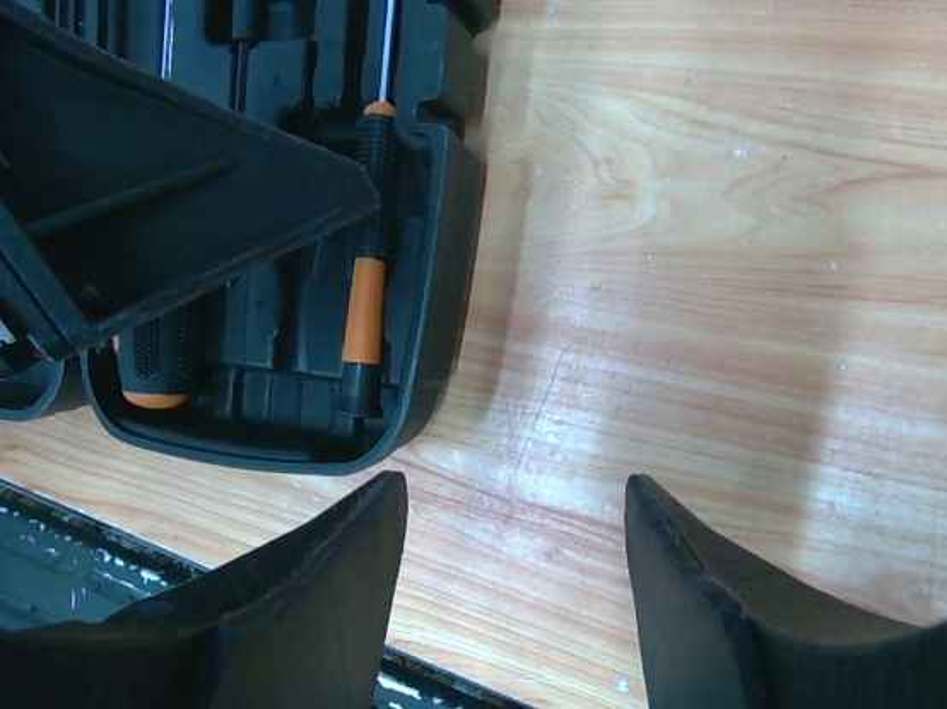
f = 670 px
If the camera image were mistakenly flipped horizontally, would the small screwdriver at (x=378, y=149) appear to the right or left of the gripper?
Right.

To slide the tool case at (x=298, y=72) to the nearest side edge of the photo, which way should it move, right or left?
Left.

